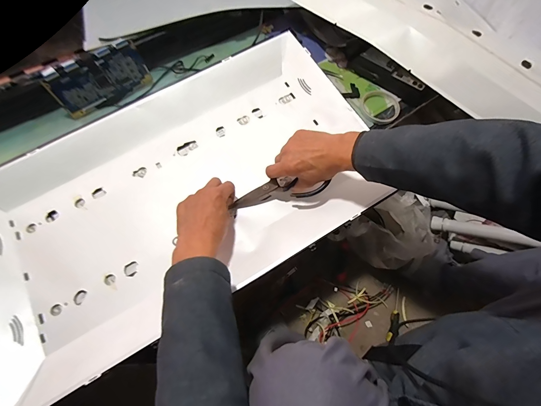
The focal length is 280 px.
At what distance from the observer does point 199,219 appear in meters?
0.413

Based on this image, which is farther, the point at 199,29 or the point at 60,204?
the point at 199,29

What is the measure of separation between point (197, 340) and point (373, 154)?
318 mm

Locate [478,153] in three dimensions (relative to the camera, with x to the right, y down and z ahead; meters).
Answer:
(0.222, -0.053, 0.302)

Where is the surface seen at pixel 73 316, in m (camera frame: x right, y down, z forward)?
(-0.313, 0.181, 0.450)

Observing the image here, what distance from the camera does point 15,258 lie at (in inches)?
19.15

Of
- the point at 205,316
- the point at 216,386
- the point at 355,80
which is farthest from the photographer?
the point at 355,80

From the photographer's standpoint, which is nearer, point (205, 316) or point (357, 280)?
point (205, 316)

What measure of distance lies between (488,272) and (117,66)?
0.914m

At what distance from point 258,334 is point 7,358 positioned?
450mm

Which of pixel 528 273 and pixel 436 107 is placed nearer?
pixel 528 273

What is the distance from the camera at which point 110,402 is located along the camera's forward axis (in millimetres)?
633

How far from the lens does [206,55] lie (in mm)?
715

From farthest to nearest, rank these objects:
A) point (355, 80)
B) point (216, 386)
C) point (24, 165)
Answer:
1. point (355, 80)
2. point (24, 165)
3. point (216, 386)

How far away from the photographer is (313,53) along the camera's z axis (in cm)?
73.4

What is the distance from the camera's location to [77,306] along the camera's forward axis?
457 millimetres

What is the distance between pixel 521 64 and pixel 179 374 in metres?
0.786

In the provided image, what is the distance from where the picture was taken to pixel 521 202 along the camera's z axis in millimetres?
286

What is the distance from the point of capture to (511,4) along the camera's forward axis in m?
0.629

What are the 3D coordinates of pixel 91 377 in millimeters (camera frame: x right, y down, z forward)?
(-250, 243, 395)

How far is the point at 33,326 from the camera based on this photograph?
0.446m

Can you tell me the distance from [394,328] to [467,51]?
24.72 inches

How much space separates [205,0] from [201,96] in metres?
0.500
